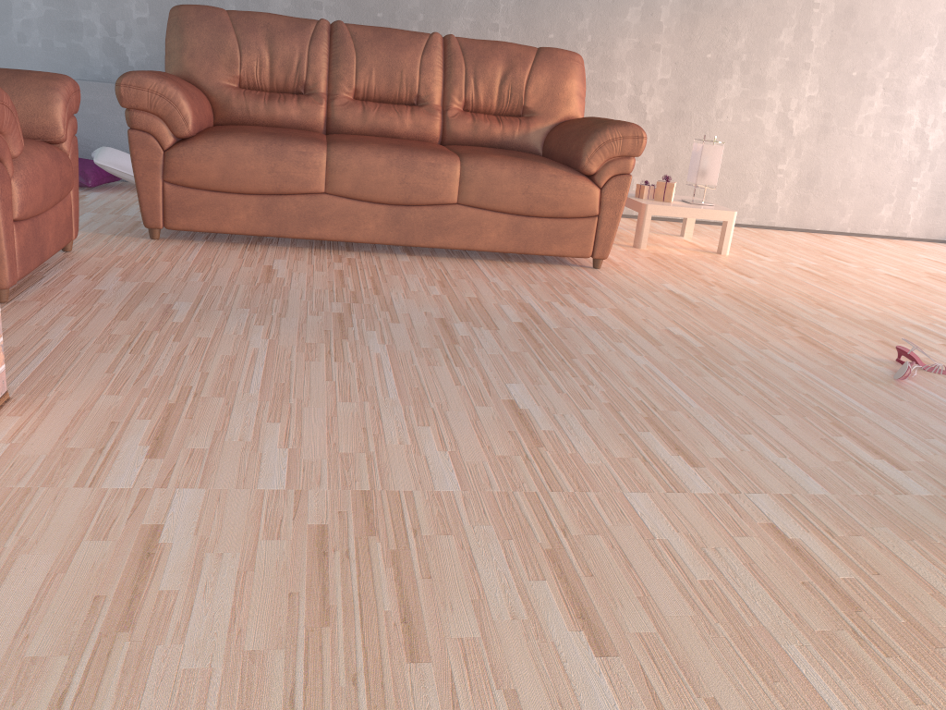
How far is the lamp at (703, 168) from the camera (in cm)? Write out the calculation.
Opposite edges: (709, 140), (698, 205)
Physical size: about 36.3 cm
Size in pixels = sqrt((709 - 698)^2 + (205 - 140)^2) = 66 px
Focal length: about 820 px
Distance = focal length * physical size / size in pixels = 820 * 36.3 / 66 = 451.0 cm
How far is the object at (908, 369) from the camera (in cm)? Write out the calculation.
Opposite edges: (914, 361), (896, 380)
Physical size: about 8.2 cm
Size in pixels = sqrt((914 - 896)^2 + (380 - 361)^2) = 26 px
Distance = focal length * physical size / size in pixels = 820 * 8.2 / 26 = 258.6 cm
